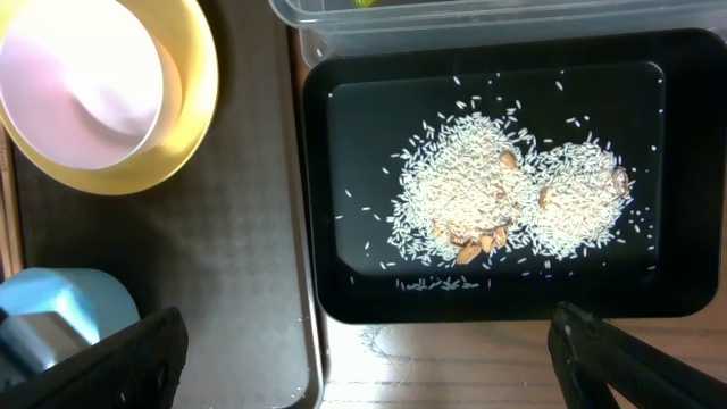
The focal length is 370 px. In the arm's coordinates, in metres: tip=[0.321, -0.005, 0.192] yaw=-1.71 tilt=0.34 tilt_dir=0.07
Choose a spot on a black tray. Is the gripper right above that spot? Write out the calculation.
Black tray: at (642, 80)
Where the gripper would land: (380, 223)
Gap right in the image ≈ 0.191 m
Gap up in the image ≈ 0.109 m
Image right, in the arm's axes = (cos(yaw), sin(yaw)) = (cos(-1.71), sin(-1.71)) = (-0.139, -0.990)
Image up, in the arm's axes = (-sin(yaw), cos(yaw)) = (0.990, -0.139)
Move = gap right · image right + gap up · image up = 0.191 · (-0.139, -0.990) + 0.109 · (0.990, -0.139) = (0.081, -0.204) m
New position = tip + move = (0.321, -0.005) + (0.081, -0.204) = (0.402, -0.209) m
Distance to move = √(0.081² + (-0.204)²) = 0.219 m
Lined up (within 0.02 m)? 0.219 ≥ 0.02, so no
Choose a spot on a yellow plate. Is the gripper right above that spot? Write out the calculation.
Yellow plate: at (173, 17)
Where the gripper would land: (380, 223)
Gap right in the image ≈ -0.160 m
Gap up in the image ≈ 0.159 m
Image right, in the arm's axes = (cos(yaw), sin(yaw)) = (cos(-1.71), sin(-1.71)) = (-0.139, -0.990)
Image up, in the arm's axes = (-sin(yaw), cos(yaw)) = (0.990, -0.139)
Move = gap right · image right + gap up · image up = -0.160 · (-0.139, -0.990) + 0.159 · (0.990, -0.139) = (0.180, 0.136) m
New position = tip + move = (0.321, -0.005) + (0.180, 0.136) = (0.501, 0.131) m
Distance to move = √(0.180² + 0.136²) = 0.226 m
Lined up (within 0.02 m)? 0.226 ≥ 0.02, so no
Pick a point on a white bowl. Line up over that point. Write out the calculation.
White bowl: at (92, 85)
Where the gripper would land: (380, 223)
Gap right in the image ≈ -0.230 m
Gap up in the image ≈ 0.110 m
Image right, in the arm's axes = (cos(yaw), sin(yaw)) = (cos(-1.71), sin(-1.71)) = (-0.139, -0.990)
Image up, in the arm's axes = (-sin(yaw), cos(yaw)) = (0.990, -0.139)
Move = gap right · image right + gap up · image up = -0.230 · (-0.139, -0.990) + 0.110 · (0.990, -0.139) = (0.141, 0.212) m
New position = tip + move = (0.321, -0.005) + (0.141, 0.212) = (0.462, 0.207) m
Distance to move = √(0.141² + 0.212²) = 0.255 m
Lined up before the move (within 0.02 m)? 0.255 ≥ 0.02, so no
